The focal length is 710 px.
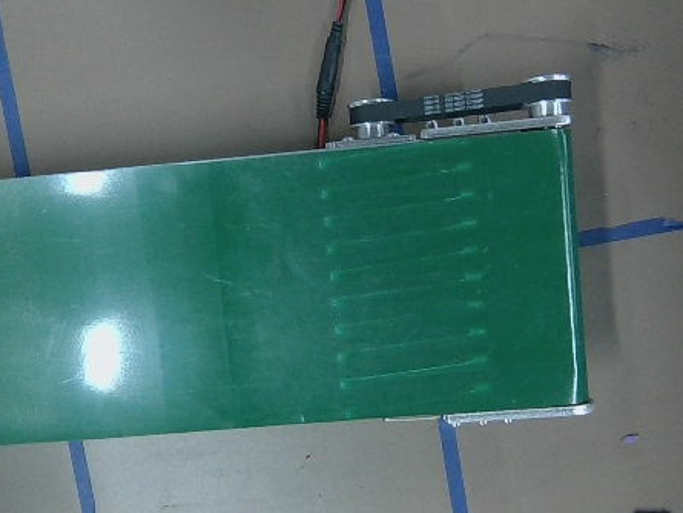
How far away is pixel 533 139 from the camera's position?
377mm

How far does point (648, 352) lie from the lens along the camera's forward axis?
1.475 ft

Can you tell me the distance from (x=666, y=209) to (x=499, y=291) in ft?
0.464

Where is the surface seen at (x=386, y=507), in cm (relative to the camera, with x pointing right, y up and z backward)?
(3.0, -16.6, -46.8)

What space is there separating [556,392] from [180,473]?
0.254 meters

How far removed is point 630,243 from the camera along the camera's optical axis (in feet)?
1.463

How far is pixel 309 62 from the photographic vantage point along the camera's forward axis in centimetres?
45.2

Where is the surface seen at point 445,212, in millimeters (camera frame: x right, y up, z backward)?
(57, 24, -384)

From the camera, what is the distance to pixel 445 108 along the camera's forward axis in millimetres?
395

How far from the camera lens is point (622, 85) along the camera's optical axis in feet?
1.444

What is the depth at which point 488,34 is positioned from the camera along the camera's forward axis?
444 millimetres

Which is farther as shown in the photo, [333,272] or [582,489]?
[582,489]

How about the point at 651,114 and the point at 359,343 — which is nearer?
the point at 359,343

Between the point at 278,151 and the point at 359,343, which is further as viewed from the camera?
the point at 278,151

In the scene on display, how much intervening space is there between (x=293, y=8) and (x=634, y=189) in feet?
0.801

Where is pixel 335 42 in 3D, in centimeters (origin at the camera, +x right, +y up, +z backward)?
(-0.4, 13.4, -44.4)

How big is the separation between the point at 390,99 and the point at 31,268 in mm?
236

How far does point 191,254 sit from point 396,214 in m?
0.116

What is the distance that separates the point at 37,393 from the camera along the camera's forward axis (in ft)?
1.343

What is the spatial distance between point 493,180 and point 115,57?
257 mm

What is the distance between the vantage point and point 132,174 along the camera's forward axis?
15.63 inches
